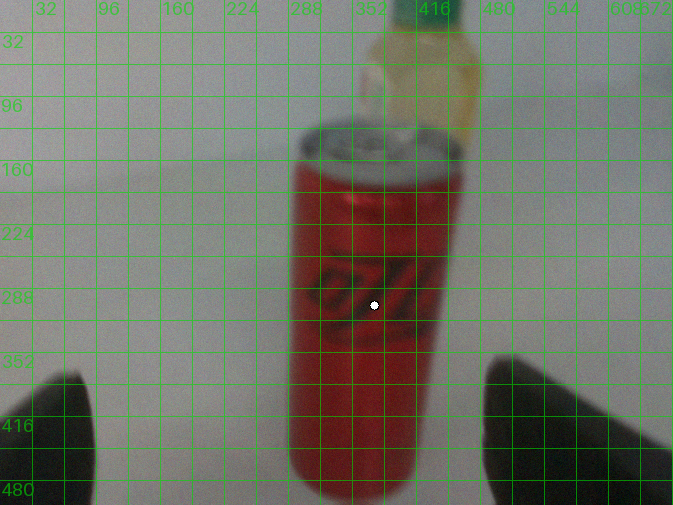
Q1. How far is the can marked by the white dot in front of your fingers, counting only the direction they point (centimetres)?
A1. 10 centimeters

